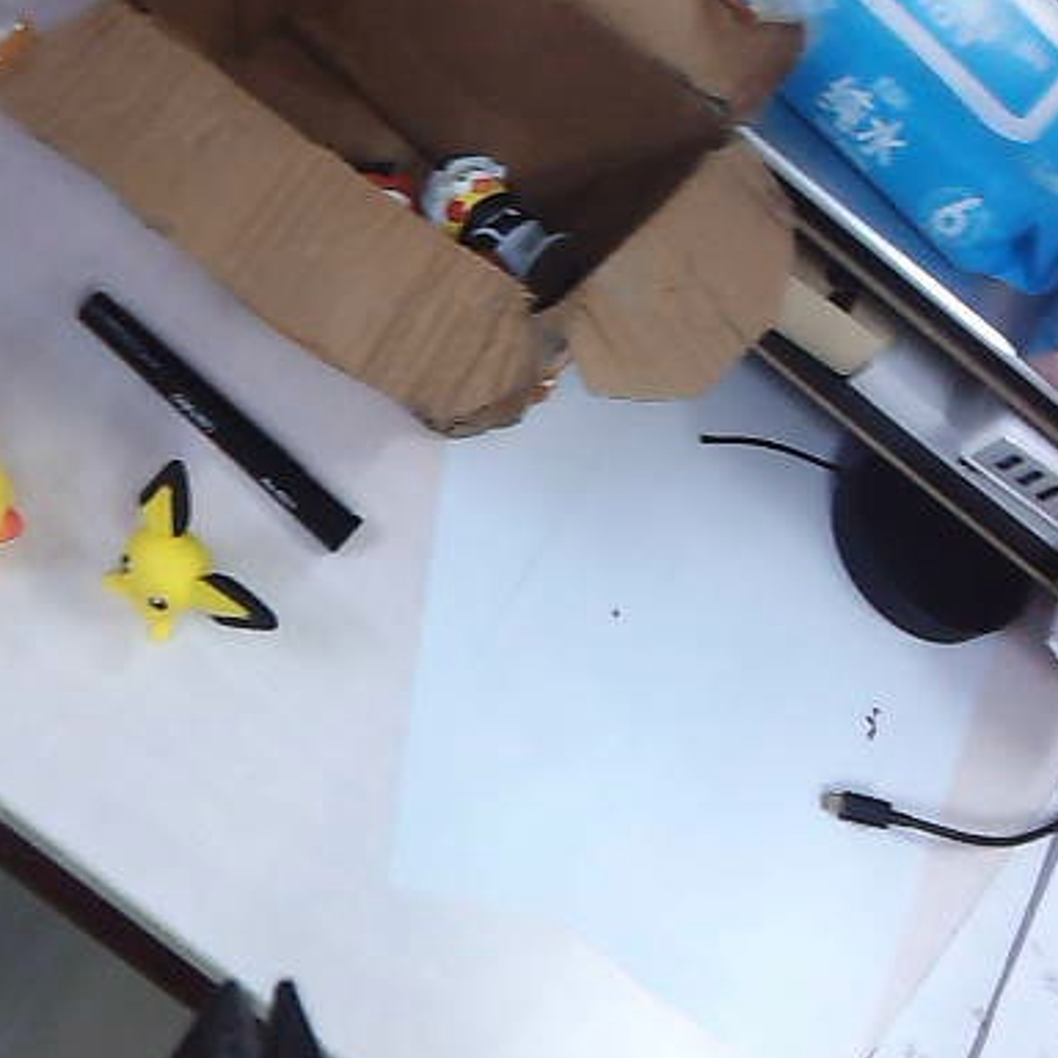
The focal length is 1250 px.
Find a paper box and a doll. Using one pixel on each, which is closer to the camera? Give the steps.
Paper box: pixel (285, 174), depth ≈ 40.8 cm
Doll: pixel (464, 196), depth ≈ 50.4 cm
Depths: 40.8 < 50.4
Closer: paper box
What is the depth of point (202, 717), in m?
0.457
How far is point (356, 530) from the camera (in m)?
0.496
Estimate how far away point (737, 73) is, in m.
0.442
